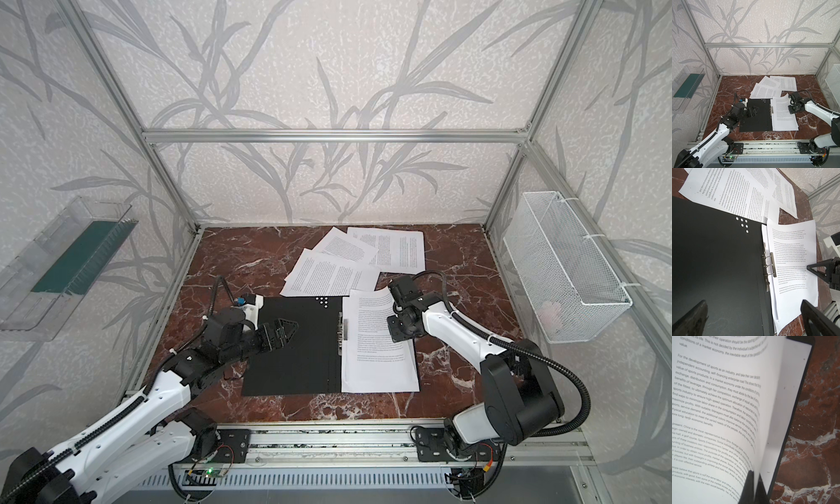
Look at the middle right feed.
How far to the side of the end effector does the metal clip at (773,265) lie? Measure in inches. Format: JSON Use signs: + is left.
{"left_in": -2.3}
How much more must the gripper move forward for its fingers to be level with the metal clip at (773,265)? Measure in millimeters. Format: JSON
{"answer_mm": 162}
